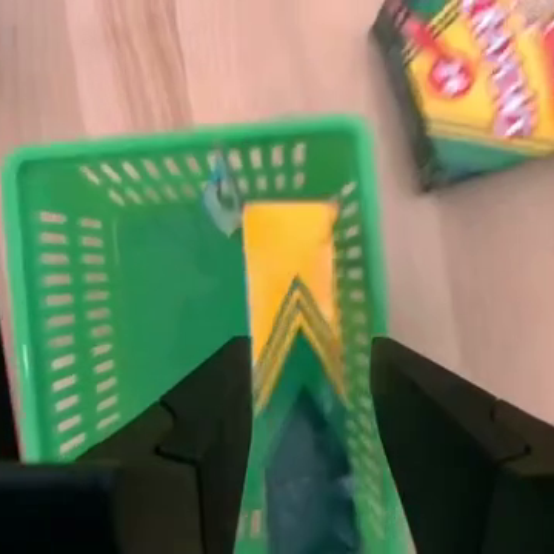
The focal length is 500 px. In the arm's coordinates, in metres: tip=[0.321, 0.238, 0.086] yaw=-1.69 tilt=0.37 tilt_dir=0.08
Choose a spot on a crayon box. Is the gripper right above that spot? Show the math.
Crayon box: pixel (296, 333)
Going straight down, the gripper lands at: (318, 357)
Offset right in the picture ~ -0.005 m
Offset up in the picture ~ 0.005 m
Picture right, in the arm's axes = (cos(yaw), sin(yaw)) = (cos(-1.69), sin(-1.69)) = (-0.119, -0.993)
Picture up, in the arm's axes = (-sin(yaw), cos(yaw)) = (0.993, -0.119)
Move = offset right * picture right + offset up * picture up = -0.005 * (-0.119, -0.993) + 0.005 * (0.993, -0.119) = (0.006, 0.004) m
Target = tip + move = (0.321, 0.238) + (0.006, 0.004) = (0.327, 0.242) m
Distance to move = sqrt(0.006**2 + 0.004**2) = 0.007 m
Lined up (within 0.02 m)? 0.007 < 0.02, so yes
